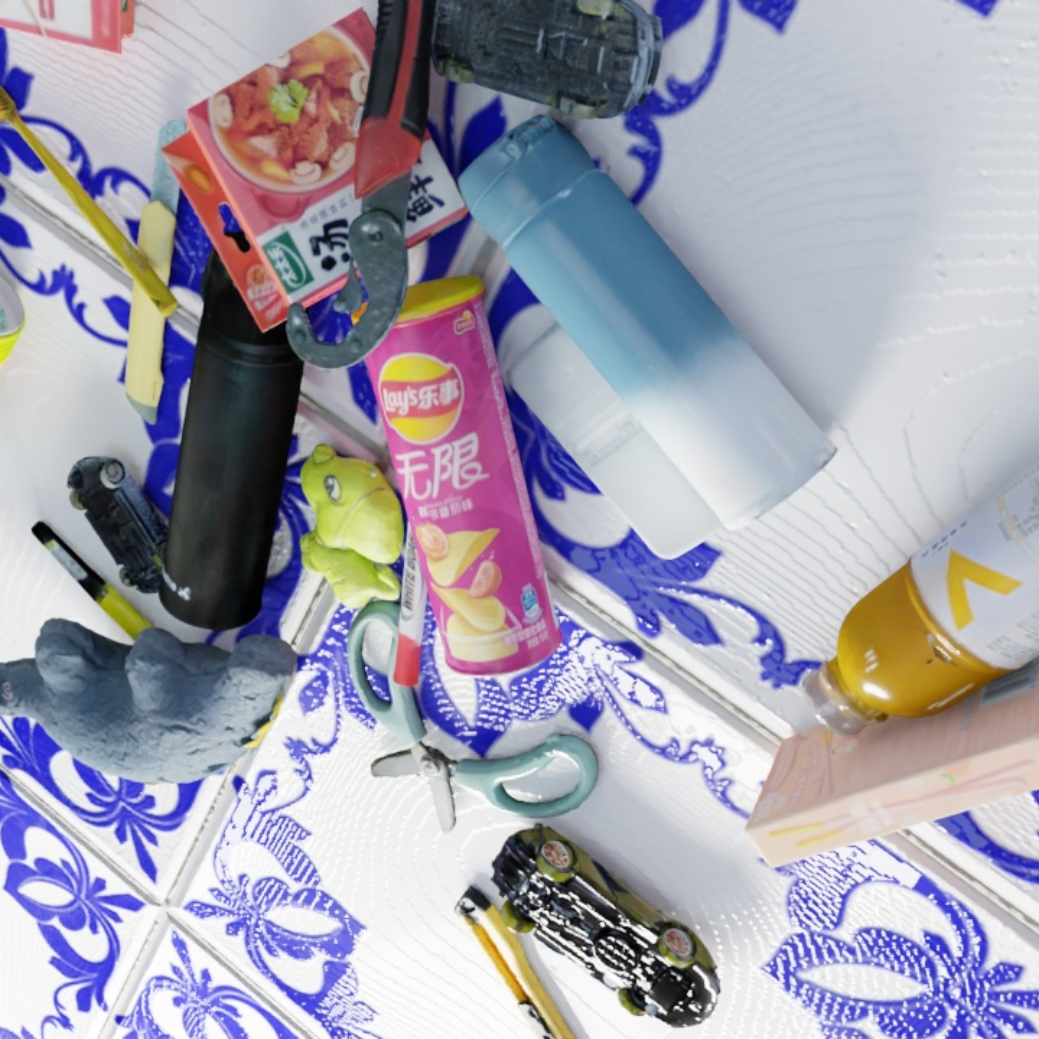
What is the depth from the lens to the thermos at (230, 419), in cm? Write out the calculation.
Edge pixels: (230, 277), (180, 622)
Physical size across the view ≈ 21.3 cm
Size in the image = √((230 − 180)² + (622 − 277)²) = 349 px
Focal length ≈ 1320 px
Distance from the camera = focal length × physical size ÷ size in the image = 1320 × 21.3 ÷ 349 = 80.6 cm
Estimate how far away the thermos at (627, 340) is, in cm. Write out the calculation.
Edge pixels: (493, 142), (788, 497)
Physical size across the view ≈ 22.2 cm
Size in the image = √((788 − 493)² + (497 − 142)²) = 462 px
Distance from the camera = focal length × physical size ÷ size in the image = 1320 × 22.2 ÷ 462 = 63.4 cm
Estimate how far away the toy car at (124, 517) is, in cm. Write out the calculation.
Edge pixels: (77, 461), (159, 590)
Physical size across the view ≈ 10.4 cm
Size in the image = √((159 − 77)² + (590 − 461)²) = 153 px
Distance from the camera = focal length × physical size ÷ size in the image = 1320 × 10.4 ÷ 153 = 89.7 cm
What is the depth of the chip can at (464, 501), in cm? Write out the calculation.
Edge pixels: (419, 283), (505, 673)
Physical size across the view ≈ 21.8 cm
Size in the image = √((505 − 419)² + (673 − 283)²) = 399 px
Distance from the camera = focal length × physical size ÷ size in the image = 1320 × 21.8 ÷ 399 = 72.1 cm
